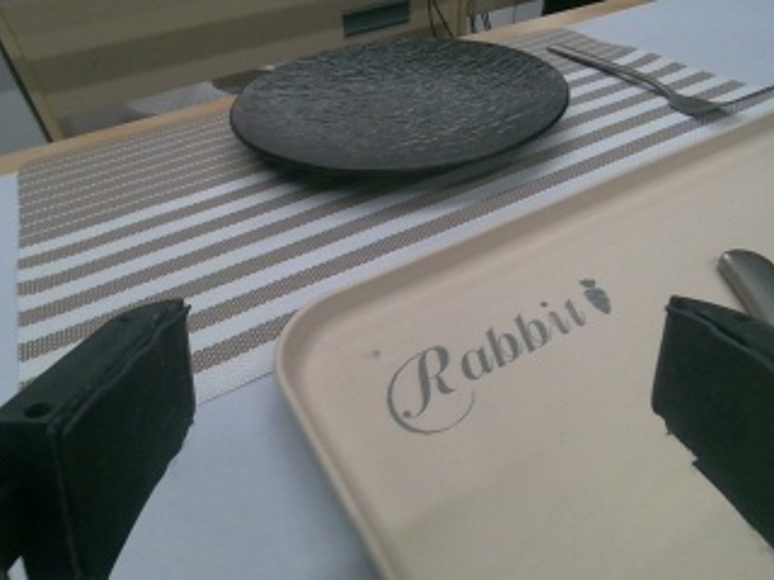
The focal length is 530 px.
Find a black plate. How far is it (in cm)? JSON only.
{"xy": [409, 102], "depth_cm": 35.0}
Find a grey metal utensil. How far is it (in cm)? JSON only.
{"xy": [690, 105], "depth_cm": 33.1}
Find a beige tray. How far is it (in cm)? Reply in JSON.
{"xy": [526, 482], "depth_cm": 15.0}
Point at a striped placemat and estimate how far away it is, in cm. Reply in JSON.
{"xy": [163, 218], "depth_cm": 28.0}
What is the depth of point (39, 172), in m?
0.335
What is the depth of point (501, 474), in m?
0.152
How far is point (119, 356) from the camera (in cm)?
7.3
